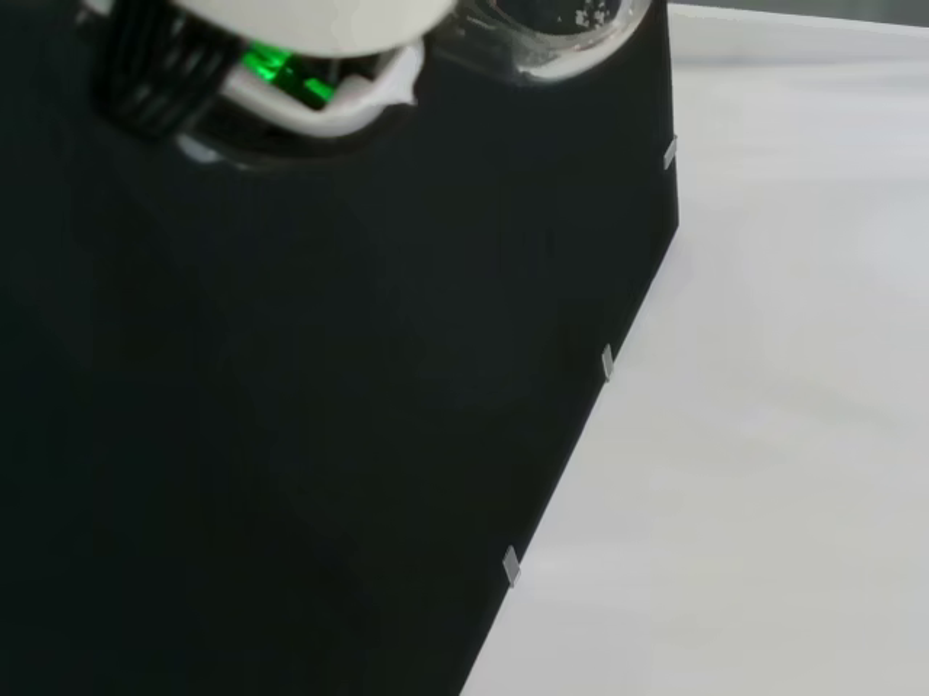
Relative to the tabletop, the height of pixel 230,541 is 0.00 m.
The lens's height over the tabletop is 0.30 m.
